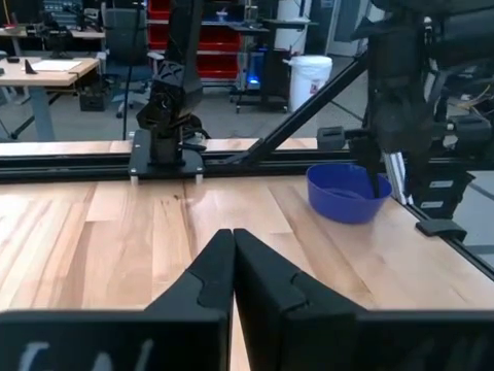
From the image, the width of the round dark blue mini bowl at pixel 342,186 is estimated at 11.3 cm.
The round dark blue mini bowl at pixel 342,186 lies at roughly 53.3 cm from the camera.
